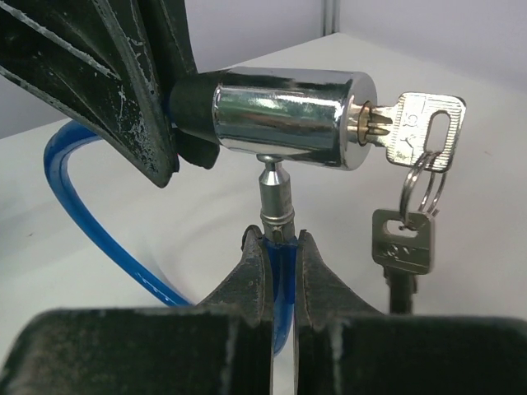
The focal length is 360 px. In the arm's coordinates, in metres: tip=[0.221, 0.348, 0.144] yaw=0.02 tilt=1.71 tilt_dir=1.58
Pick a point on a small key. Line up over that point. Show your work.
Small key: at (397, 132)
Spot straight below the gripper: (286, 237)
Gap right in the picture ≈ 0.031 m
Gap up in the picture ≈ -0.023 m (measured in the arm's xy plane; from this camera angle, the point appears above the landing spot)
Picture right, in the arm's axes = (cos(yaw), sin(yaw)) = (cos(0.02), sin(0.02)) = (1.000, 0.020)
Picture up, in the arm's axes = (-sin(yaw), cos(yaw)) = (-0.020, 1.000)
Move = gap right · picture right + gap up · picture up = 0.031 · (1.000, 0.020) + (-0.023) · (-0.020, 1.000) = (0.031, -0.022) m
Target = tip + move = (0.221, 0.348) + (0.031, -0.022) = (0.252, 0.326) m
Distance to move = √(0.031² + (-0.022)²) = 0.038 m
Lined up before moving (within 0.02 m)? 0.038 ≥ 0.02, so no
